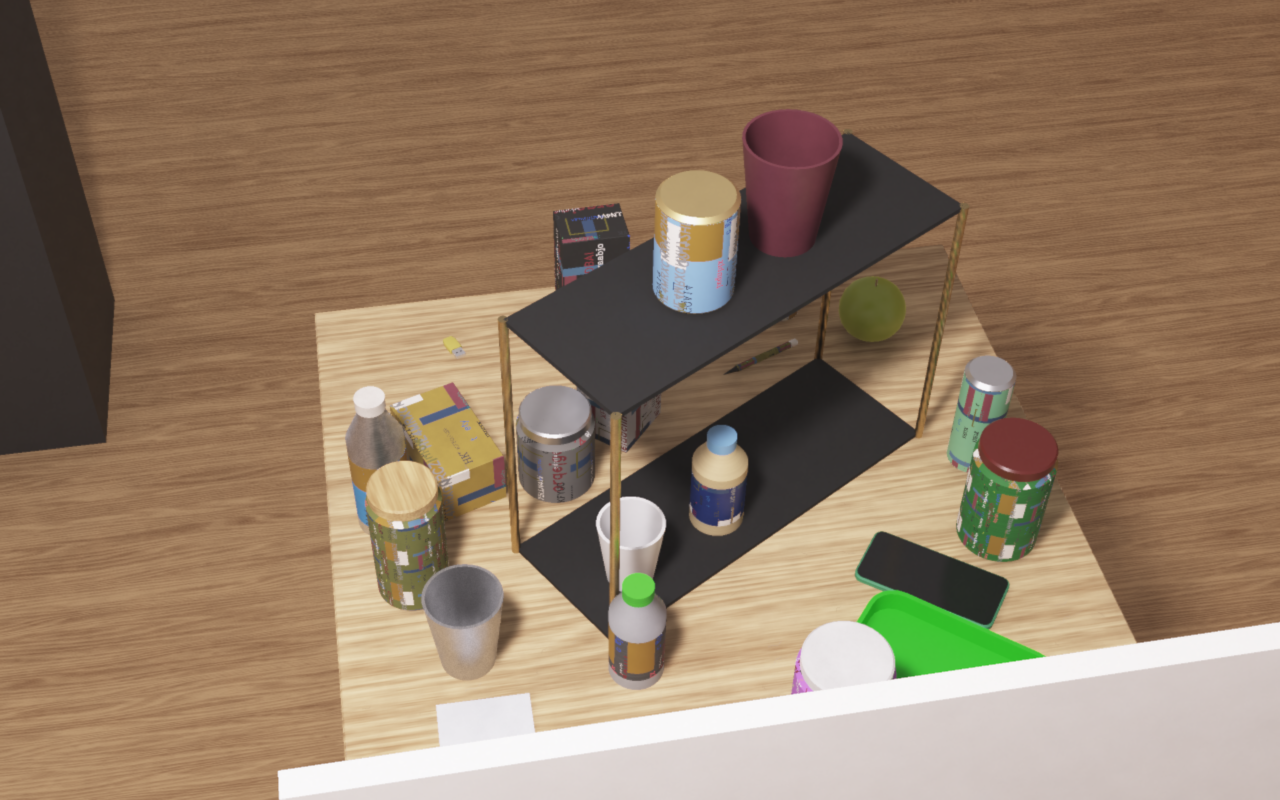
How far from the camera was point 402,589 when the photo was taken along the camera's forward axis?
158.9 cm

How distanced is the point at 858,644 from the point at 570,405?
0.420 m

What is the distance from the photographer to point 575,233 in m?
1.847

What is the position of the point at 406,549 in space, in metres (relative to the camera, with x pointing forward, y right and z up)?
(1.545, -0.222, -0.142)

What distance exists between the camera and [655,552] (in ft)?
5.230

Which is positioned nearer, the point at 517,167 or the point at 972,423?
the point at 972,423

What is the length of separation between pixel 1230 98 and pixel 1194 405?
107.2cm

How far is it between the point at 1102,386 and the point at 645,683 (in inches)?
72.93

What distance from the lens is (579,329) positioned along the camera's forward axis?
1.439 m

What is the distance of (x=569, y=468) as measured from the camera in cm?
168.0

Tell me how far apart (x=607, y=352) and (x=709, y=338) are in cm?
9.2

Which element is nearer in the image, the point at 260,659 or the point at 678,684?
the point at 678,684

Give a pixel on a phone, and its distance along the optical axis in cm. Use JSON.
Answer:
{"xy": [932, 578], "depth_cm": 164.9}

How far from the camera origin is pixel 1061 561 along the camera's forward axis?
1.678 meters

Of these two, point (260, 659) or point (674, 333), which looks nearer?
point (674, 333)

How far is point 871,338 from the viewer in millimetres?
1876

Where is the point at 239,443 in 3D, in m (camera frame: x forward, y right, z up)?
(3.006, -0.740, -0.080)

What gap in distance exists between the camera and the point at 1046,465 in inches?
62.37
